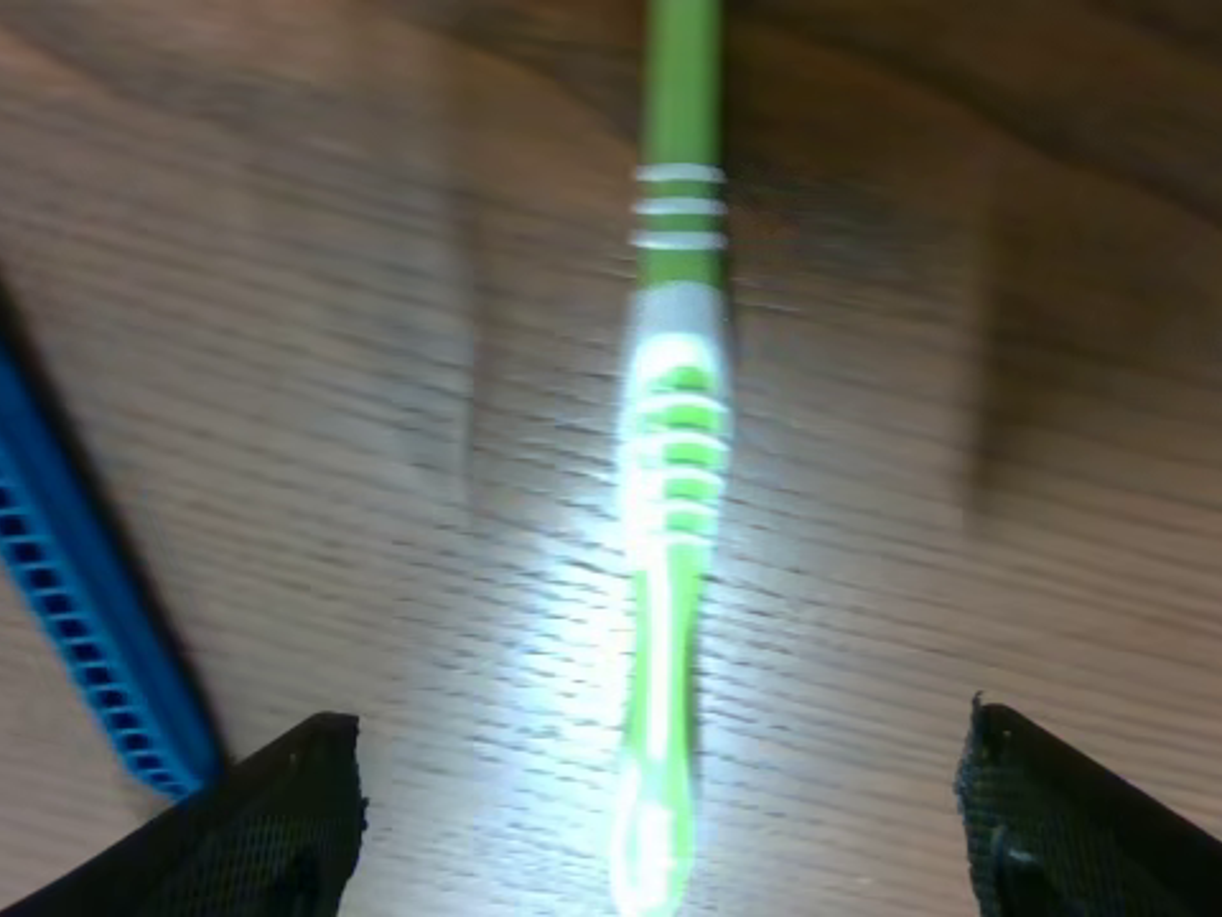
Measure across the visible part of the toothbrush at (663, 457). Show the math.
Real size ≈ 1.3 cm
Endpoints: (620, 455), (726, 461)
Size in the image = √((726 - 620)² + (461 - 455)²) = 106 px
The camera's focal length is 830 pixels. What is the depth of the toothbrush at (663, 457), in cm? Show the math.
Depth = focal length · real size / size in the image = 830 · 1.3 / 106 = 10.2 cm
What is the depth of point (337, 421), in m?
0.114
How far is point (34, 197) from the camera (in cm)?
10.3
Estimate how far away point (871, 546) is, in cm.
11.8
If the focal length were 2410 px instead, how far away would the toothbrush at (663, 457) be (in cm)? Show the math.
Depth = focal length · real size / size in the image = 2410 · 1.3 / 106 = 29.6 cm
